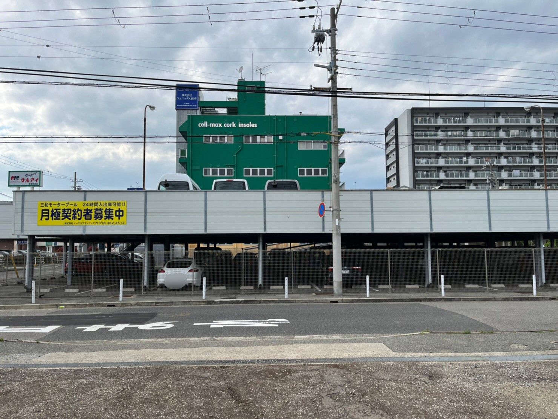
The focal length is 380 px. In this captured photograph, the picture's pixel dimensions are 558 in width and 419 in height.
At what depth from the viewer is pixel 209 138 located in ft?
127

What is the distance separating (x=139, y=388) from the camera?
5081 millimetres

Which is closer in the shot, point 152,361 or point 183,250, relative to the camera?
point 152,361

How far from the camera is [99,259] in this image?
17.5m

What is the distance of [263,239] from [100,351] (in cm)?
1600

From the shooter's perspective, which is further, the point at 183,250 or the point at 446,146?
the point at 446,146

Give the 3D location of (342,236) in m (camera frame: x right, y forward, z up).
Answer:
(3.57, 21.42, -1.53)

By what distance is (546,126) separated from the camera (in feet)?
220

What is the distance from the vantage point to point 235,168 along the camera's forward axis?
126ft

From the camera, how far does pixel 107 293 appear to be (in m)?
16.9

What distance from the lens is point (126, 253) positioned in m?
16.8

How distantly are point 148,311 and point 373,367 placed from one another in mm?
8790

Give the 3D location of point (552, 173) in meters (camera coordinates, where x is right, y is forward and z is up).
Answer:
(46.06, 64.66, 6.03)

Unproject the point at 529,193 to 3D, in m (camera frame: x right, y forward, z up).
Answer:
(12.25, 18.77, 0.79)

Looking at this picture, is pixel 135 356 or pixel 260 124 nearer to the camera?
pixel 135 356

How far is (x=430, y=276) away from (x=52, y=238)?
22.9m

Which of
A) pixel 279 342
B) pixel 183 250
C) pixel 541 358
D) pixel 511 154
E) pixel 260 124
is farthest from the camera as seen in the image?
pixel 511 154

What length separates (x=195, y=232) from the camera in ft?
58.6

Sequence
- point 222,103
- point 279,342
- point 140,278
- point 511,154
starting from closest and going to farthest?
1. point 279,342
2. point 140,278
3. point 222,103
4. point 511,154

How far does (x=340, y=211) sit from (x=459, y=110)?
6054 cm

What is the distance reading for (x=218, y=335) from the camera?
859cm

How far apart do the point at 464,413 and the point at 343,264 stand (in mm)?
13142

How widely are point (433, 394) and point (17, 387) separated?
18.1 ft
